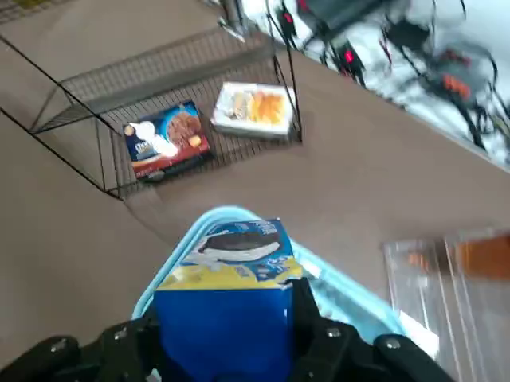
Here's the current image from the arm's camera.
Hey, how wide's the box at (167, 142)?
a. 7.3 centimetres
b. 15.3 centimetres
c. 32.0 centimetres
b
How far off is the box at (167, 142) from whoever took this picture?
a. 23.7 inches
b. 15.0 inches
a
